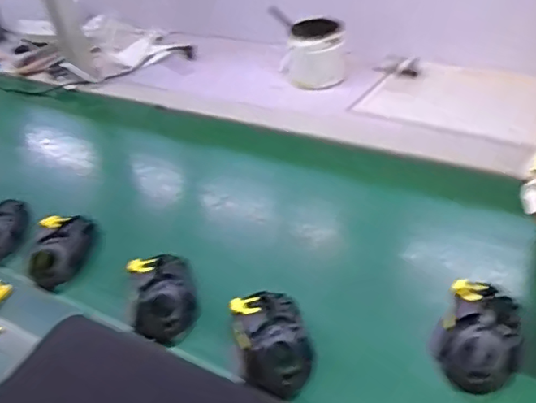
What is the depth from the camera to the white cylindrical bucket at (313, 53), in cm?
96.4
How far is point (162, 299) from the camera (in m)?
0.593
